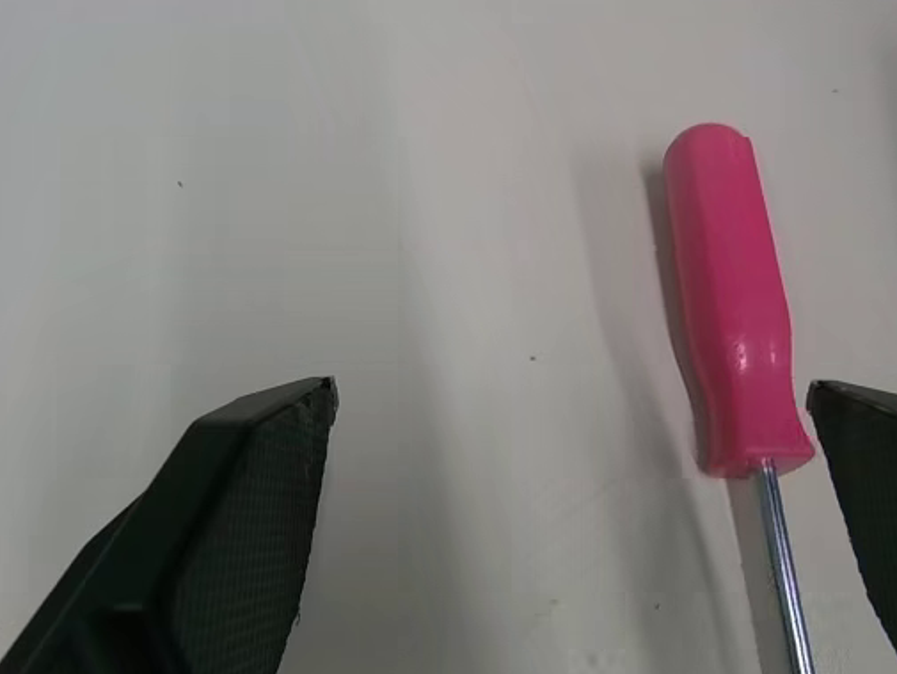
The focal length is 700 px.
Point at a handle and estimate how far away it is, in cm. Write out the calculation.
Location: (738, 326)
Edges: (684, 306), (782, 291)
Size in pixels = sqrt((782 - 684)^2 + (306 - 291)^2) = 99 px
Real size ≈ 2.1 cm
Depth = focal length * real size / size in pixels = 700 * 2.1 / 99 = 14.8 cm
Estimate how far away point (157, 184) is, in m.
0.152
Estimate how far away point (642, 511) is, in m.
0.138
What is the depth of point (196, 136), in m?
0.160
